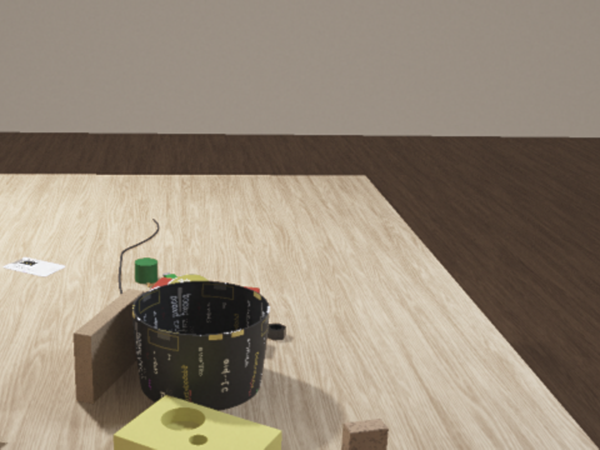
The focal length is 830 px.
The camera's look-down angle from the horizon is 18°.
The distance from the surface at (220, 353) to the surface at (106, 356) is 14.7 centimeters.
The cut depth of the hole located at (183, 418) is 1.7 centimeters.
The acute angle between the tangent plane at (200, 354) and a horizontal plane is 87°.
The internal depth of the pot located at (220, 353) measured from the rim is 9.7 centimeters.
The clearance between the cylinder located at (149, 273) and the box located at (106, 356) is 22.7 centimeters.
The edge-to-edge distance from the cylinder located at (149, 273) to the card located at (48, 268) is 12.9 centimeters.
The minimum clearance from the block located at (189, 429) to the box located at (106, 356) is 8.5 centimeters.
